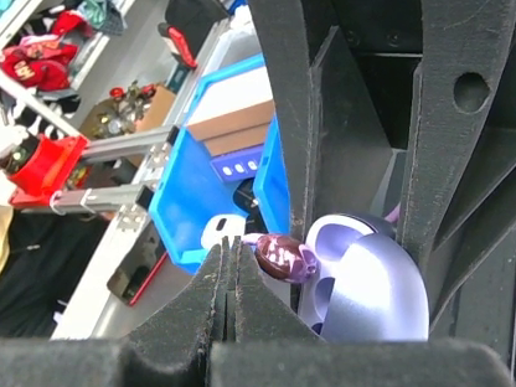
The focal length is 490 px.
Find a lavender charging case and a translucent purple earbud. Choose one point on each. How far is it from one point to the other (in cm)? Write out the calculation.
Lavender charging case: at (365, 294), depth ~ 11.1 cm
Translucent purple earbud: at (284, 257), depth ~ 14.0 cm
Difference in the image plane ~ 1.7 cm
Depth difference = 14.0 - 11.1 = 2.9 cm
Total distance = sqrt(difference in the image plane**2 + depth difference**2) = sqrt(1.7**2 + 2.9**2) = 3.4 cm
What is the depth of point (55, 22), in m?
1.98
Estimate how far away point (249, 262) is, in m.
0.13
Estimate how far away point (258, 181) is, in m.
0.44
